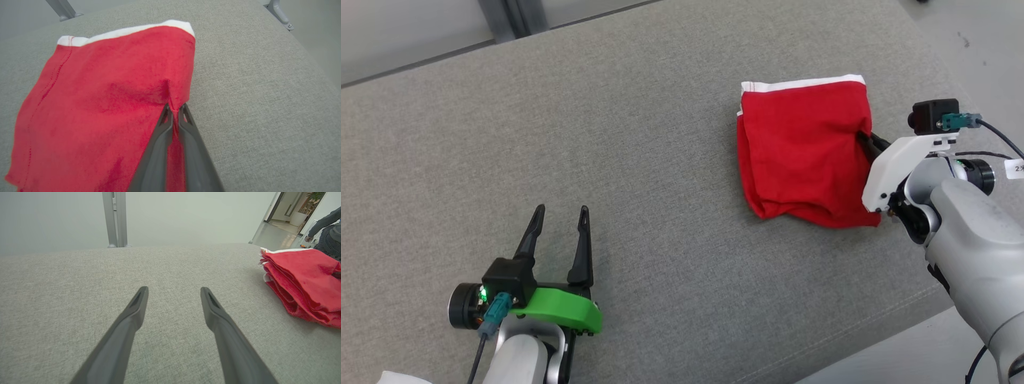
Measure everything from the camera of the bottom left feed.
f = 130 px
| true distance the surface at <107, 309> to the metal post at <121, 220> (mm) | 497 |
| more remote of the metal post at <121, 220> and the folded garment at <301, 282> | metal post |
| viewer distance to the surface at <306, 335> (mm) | 177 |
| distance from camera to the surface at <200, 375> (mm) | 117 |
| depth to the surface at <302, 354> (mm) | 153 |
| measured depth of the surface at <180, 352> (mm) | 129 |
